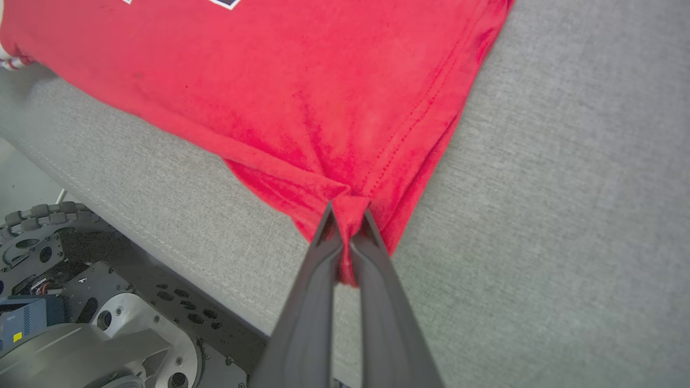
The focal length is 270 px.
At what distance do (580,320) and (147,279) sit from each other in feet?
1.63

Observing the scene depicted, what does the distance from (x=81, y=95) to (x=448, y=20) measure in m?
0.25

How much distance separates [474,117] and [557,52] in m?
0.06

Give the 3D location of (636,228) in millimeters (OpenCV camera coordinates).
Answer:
(137, 19, 115)

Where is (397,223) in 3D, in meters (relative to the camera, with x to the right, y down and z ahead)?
(0.026, 0.017, 0.127)

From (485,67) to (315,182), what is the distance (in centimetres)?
10.8

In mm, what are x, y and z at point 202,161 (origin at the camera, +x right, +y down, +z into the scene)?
(-85, -16, 157)

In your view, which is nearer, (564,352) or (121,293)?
(564,352)

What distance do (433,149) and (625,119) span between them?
0.318 feet

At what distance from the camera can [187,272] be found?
16.0 cm

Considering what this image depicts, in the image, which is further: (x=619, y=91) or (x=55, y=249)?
(x=55, y=249)

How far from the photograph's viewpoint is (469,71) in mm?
134

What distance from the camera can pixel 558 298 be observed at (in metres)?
0.12

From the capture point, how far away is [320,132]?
14.0cm

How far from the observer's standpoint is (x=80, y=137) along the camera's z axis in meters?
0.18

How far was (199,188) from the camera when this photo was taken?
15.7 centimetres

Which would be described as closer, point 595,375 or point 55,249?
point 595,375

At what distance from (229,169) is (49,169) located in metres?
0.16

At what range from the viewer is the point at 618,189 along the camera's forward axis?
0.12 m

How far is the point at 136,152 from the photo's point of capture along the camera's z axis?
0.17 meters

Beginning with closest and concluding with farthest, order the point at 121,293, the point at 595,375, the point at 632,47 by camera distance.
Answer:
the point at 595,375, the point at 632,47, the point at 121,293

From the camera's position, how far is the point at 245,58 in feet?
0.51

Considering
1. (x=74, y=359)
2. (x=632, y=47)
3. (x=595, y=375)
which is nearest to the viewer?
(x=595, y=375)
